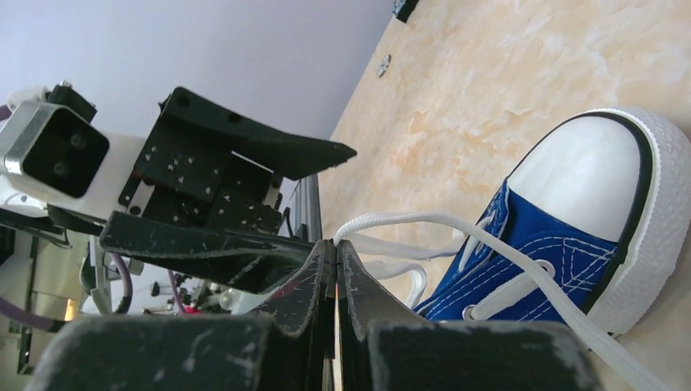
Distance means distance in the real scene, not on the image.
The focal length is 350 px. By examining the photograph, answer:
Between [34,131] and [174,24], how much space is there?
58.3cm

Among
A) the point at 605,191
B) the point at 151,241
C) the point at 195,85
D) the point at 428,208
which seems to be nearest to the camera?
the point at 605,191

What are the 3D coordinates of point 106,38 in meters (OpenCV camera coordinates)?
(-0.448, -0.298, 0.652)

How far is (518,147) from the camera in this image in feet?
0.792

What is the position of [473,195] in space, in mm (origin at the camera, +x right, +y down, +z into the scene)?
(98, -2, 268)

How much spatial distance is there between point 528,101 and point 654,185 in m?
0.136

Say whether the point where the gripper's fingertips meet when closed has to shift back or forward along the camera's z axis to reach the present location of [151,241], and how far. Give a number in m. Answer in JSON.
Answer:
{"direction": "forward", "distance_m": 0.033}

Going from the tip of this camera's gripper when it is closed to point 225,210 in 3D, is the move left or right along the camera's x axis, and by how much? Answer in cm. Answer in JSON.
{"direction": "left", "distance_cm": 7.0}

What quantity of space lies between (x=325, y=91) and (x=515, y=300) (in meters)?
0.670

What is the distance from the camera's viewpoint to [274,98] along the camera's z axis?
0.746 metres

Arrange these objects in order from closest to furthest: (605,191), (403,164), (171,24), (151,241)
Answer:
1. (605,191)
2. (151,241)
3. (403,164)
4. (171,24)

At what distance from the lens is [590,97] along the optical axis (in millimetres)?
203

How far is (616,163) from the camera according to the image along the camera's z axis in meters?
0.135

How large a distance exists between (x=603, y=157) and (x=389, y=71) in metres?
0.447

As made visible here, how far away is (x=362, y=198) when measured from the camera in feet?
1.535

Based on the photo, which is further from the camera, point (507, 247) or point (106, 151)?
point (106, 151)

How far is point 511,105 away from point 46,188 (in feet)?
0.983

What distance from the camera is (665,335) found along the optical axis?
0.136 meters

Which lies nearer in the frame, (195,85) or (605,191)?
(605,191)

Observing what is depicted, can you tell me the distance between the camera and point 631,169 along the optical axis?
132 mm

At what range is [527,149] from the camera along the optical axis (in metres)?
0.234

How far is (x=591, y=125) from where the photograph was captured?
15.0 cm

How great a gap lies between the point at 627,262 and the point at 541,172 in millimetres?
52

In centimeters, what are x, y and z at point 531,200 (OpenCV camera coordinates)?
(8.7, 0.1, 16.4)

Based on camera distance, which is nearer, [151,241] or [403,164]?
[151,241]

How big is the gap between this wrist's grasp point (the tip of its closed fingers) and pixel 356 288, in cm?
5.8

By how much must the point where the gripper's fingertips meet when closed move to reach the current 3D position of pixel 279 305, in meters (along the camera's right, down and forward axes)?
(-0.011, 0.004, -0.069)
